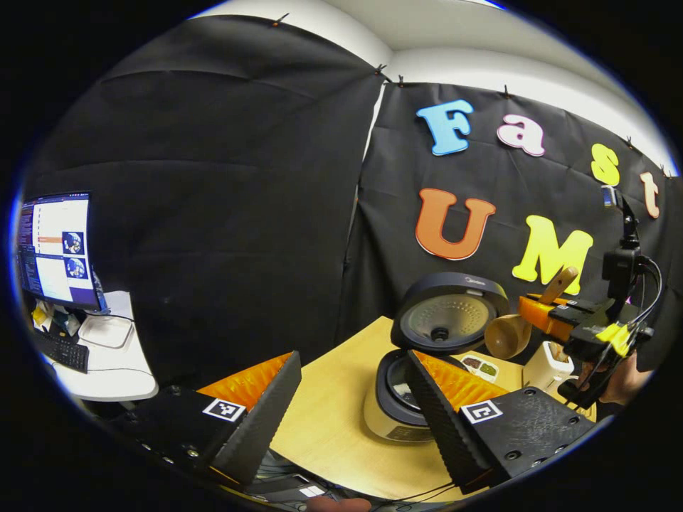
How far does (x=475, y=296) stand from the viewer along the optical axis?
1.083 feet

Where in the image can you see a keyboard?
(60,348)

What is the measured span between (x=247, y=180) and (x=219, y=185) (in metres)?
0.102

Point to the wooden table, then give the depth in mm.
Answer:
[335, 420], 358 mm

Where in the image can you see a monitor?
[54, 249]

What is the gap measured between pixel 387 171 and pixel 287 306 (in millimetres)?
825

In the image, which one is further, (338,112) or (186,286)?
(338,112)

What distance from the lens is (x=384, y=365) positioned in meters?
0.410

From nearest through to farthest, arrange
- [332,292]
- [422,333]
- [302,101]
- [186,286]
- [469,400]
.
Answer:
[469,400], [422,333], [186,286], [302,101], [332,292]

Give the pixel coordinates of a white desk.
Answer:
(111, 370)

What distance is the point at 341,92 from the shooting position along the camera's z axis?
77.3 cm

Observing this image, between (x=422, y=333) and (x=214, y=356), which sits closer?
(x=422, y=333)

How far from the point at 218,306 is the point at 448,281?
73.1 cm

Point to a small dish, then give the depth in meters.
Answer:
(481, 365), 0.583 meters

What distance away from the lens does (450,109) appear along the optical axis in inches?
30.82

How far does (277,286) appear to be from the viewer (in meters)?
0.875

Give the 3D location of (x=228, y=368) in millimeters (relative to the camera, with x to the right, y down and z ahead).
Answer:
(-493, 535, 767)

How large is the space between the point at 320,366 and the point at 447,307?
37.9 cm

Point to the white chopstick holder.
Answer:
(547, 364)

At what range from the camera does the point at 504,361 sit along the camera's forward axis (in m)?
0.616

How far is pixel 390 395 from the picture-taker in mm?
323

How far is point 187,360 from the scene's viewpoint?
0.626 m

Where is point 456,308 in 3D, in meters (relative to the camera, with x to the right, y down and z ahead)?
(0.214, 0.113, 0.376)
